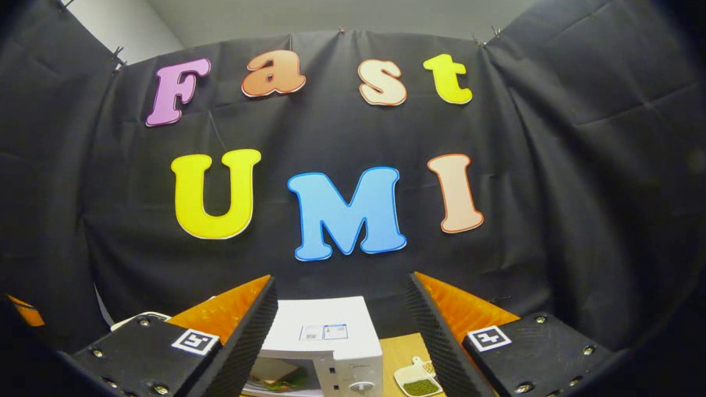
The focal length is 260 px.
Who's farther from the camera here, point (477, 82) or point (214, 179)?

That's point (477, 82).

Does point (164, 239) lie beyond 100 cm of the camera? Reply YES or NO.

NO

I want to know how far point (409, 358) is from the camera.

About 55.2 cm.

